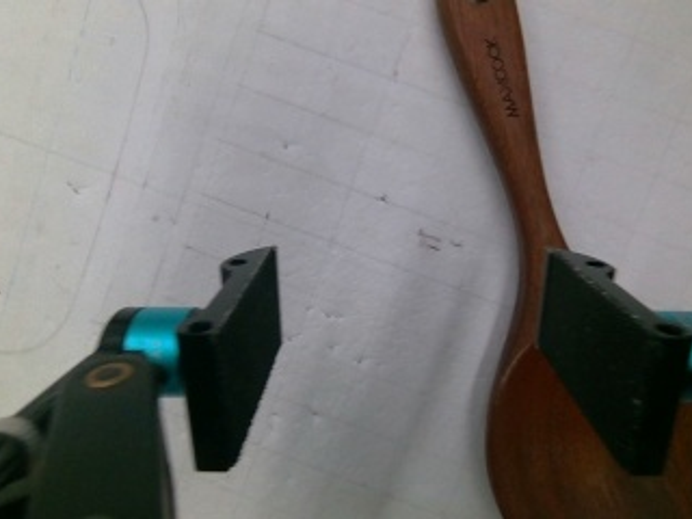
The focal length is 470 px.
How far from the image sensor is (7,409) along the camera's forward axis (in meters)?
0.177

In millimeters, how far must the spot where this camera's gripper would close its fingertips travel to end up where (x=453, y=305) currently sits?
55

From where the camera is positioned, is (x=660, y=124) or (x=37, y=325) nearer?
(x=660, y=124)

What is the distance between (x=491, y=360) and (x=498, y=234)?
0.144 ft

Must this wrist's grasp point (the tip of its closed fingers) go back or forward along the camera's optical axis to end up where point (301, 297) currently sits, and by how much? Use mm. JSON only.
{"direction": "forward", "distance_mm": 53}

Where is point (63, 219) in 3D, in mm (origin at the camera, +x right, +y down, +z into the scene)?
(-100, -14, 170)

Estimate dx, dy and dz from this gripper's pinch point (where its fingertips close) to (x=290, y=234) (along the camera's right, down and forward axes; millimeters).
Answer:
(-33, -16, 51)

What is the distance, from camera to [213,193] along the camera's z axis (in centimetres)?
16.5

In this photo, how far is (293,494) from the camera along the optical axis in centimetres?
17.2

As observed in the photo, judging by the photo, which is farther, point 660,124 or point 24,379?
point 24,379

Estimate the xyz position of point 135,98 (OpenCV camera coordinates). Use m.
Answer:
(-0.073, -0.056, 0.165)

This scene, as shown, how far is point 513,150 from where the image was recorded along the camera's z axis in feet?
0.473

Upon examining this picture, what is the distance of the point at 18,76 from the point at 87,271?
0.072 metres

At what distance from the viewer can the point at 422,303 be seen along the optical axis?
0.163 metres

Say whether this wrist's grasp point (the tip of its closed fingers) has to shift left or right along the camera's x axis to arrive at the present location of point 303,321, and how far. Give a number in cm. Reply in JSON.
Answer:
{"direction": "left", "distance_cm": 2.9}

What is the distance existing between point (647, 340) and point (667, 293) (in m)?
0.111

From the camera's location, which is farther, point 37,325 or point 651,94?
point 37,325

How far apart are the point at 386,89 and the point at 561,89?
0.193 ft

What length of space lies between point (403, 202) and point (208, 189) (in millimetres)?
68

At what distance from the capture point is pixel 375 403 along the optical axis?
0.167 meters

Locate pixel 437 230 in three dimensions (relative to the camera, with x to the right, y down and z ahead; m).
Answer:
(0.032, -0.010, 0.160)

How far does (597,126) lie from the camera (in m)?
0.154

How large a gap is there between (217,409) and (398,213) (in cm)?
10.7

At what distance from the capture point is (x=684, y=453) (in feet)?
0.479

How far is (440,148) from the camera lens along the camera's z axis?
0.519ft
